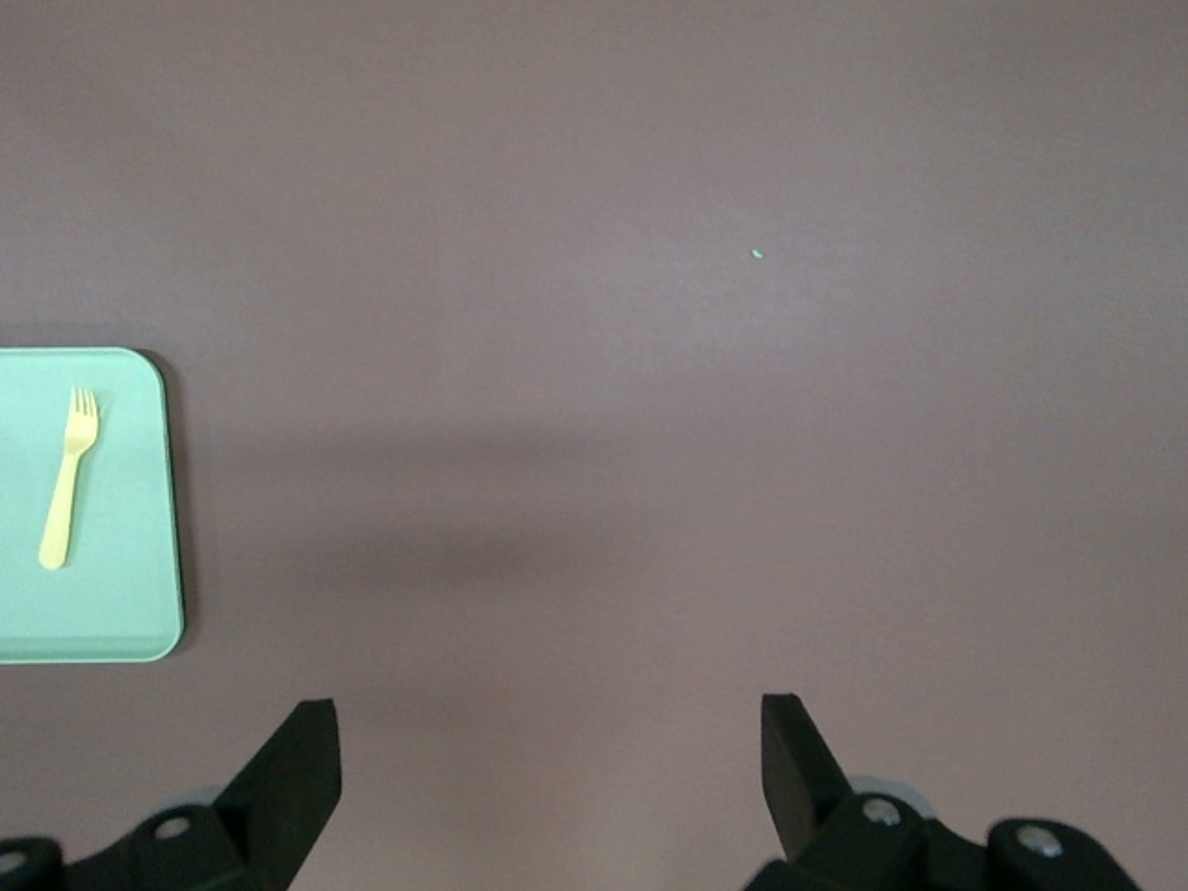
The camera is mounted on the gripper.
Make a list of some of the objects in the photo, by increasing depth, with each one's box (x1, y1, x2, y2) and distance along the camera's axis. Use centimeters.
yellow fork: [39, 388, 98, 570]; 58.5 cm
mint green tray: [0, 349, 184, 663]; 60.8 cm

